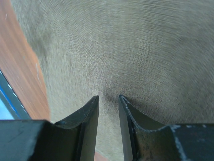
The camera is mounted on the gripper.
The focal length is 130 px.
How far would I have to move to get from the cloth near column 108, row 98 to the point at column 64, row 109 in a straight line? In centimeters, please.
About 10.8 cm.
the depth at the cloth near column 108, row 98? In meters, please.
About 0.163 m.
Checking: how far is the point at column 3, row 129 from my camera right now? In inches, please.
About 1.3 in.
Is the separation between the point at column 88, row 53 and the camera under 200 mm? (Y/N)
Y.
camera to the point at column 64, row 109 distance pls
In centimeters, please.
About 23.0 cm.
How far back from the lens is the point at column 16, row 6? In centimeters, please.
About 18.1 cm.
